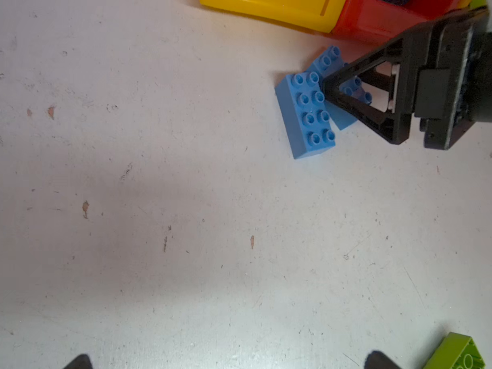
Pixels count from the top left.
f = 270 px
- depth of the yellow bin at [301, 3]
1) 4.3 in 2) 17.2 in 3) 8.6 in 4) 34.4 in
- 3
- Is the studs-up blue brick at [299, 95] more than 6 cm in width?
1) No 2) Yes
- 1
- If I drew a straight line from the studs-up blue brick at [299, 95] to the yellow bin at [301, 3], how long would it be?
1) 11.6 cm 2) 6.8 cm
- 2
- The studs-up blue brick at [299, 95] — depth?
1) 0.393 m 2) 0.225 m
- 2
